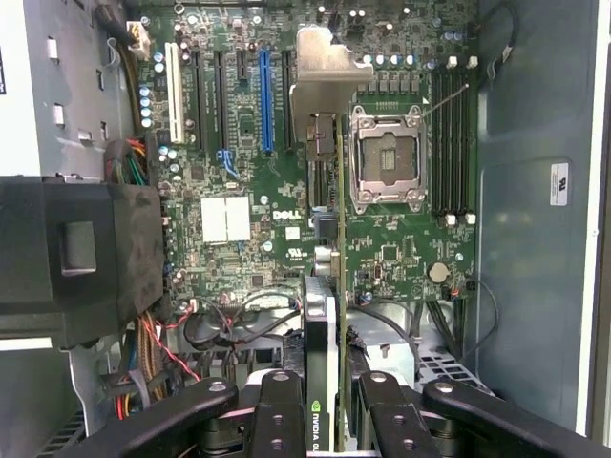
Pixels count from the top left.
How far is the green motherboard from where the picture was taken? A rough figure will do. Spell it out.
thirty-six centimetres

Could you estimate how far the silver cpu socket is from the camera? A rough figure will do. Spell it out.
thirty-six centimetres

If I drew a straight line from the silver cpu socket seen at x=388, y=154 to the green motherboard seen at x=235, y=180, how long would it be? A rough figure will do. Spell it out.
fifteen centimetres

